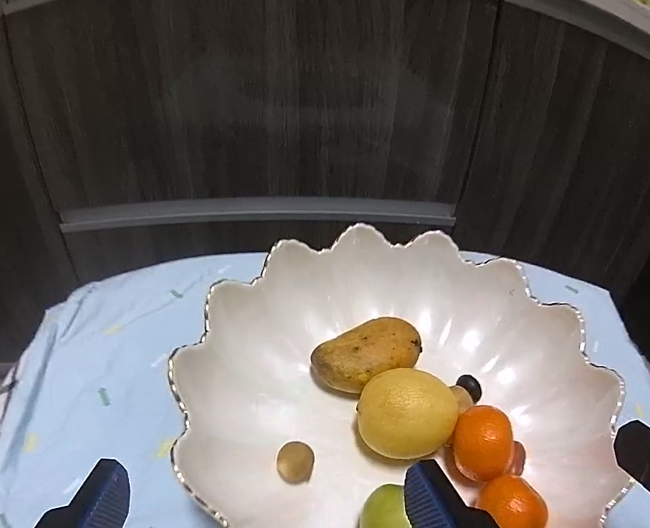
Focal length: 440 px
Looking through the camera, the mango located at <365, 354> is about 276mm away.
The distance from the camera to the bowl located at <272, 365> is 288mm.
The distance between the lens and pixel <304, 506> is 223mm.
